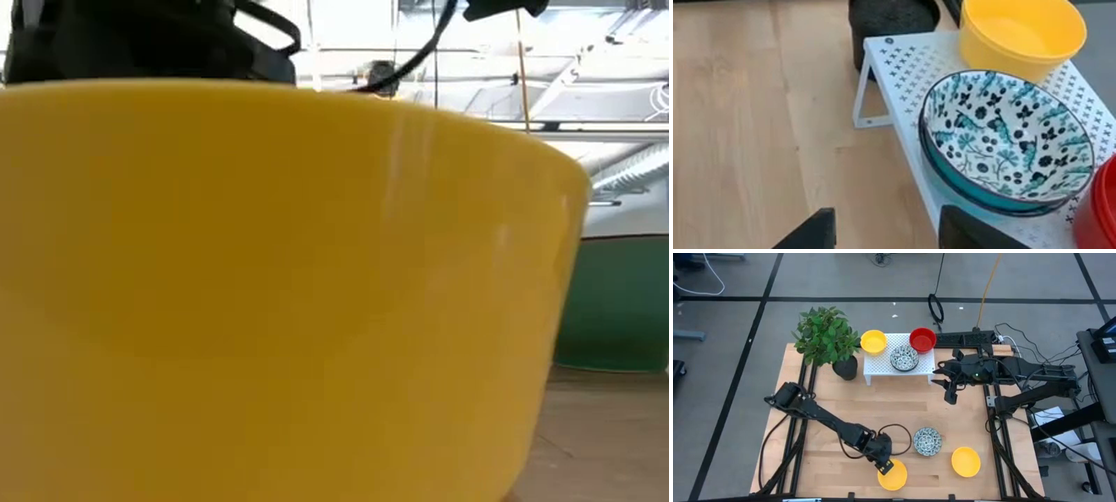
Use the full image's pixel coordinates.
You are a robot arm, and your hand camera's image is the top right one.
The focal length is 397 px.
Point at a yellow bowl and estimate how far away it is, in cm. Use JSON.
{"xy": [1021, 22], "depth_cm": 42.7}
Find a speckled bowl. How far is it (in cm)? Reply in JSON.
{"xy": [1009, 141], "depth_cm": 32.5}
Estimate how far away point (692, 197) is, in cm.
43.6
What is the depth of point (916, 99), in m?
0.372
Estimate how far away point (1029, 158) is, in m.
0.315
